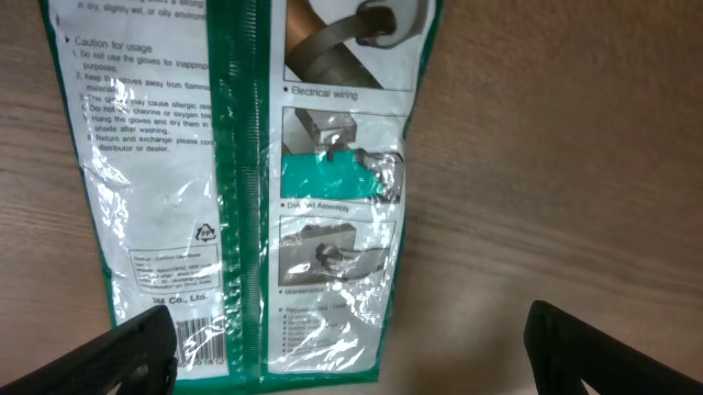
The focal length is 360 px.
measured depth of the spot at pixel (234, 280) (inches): 6.4
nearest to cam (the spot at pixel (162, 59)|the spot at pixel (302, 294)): spot at pixel (162, 59)
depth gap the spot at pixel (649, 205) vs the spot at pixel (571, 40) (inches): 1.7
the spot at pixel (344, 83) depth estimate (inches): 5.1
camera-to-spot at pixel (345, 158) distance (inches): 5.6
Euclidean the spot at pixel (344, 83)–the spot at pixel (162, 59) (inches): 2.5
